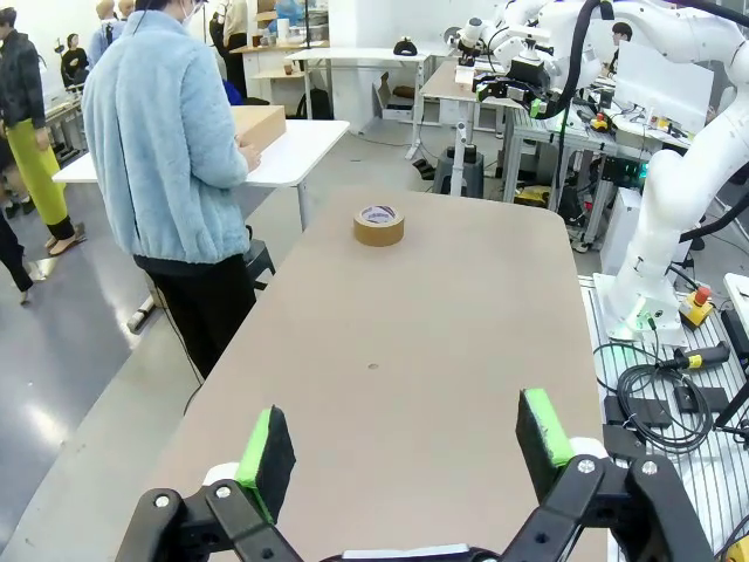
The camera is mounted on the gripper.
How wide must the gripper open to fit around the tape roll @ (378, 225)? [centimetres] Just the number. 10.6
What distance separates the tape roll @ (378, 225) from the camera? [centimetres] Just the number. 87.0
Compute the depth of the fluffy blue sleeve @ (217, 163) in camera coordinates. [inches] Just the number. 30.8
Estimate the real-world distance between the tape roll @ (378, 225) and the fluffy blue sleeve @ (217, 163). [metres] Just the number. 0.354
